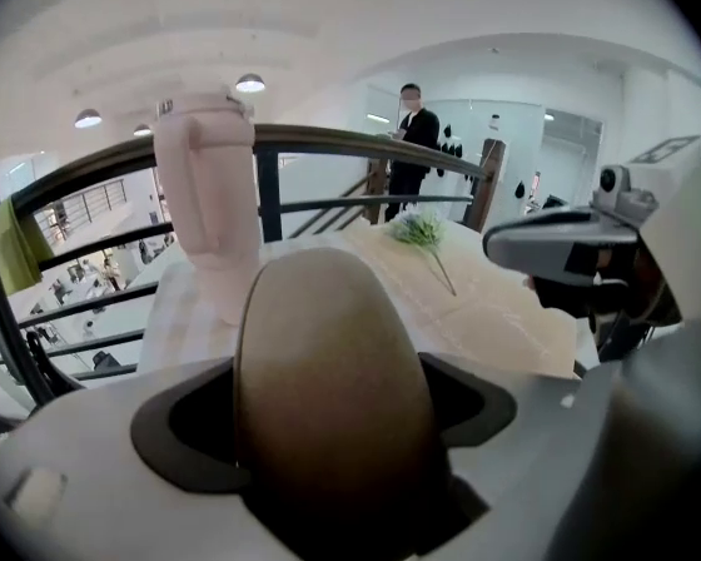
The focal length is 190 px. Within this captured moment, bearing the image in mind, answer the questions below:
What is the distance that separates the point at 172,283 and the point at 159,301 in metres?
0.049

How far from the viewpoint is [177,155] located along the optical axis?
85 millimetres

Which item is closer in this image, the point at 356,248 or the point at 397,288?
the point at 397,288

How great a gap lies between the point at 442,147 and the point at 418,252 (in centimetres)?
401.1

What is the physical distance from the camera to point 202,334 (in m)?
0.211

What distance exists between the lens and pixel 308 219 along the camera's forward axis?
6.956 feet

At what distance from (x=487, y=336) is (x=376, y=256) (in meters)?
0.274

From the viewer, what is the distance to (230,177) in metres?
0.131

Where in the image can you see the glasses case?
(328, 387)

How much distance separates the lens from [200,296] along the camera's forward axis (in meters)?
0.263

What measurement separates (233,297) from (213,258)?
0.060 metres

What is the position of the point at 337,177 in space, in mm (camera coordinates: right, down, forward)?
(-145, -1240, 2067)

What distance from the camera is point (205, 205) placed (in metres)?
0.130

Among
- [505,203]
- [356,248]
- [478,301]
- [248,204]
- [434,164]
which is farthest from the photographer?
[505,203]

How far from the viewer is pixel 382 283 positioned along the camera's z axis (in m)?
0.347

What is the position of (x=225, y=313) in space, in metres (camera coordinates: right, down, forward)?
(-0.161, 0.046, 0.215)

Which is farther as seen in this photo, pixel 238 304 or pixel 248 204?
pixel 238 304

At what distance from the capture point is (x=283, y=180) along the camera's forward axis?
71.15 inches
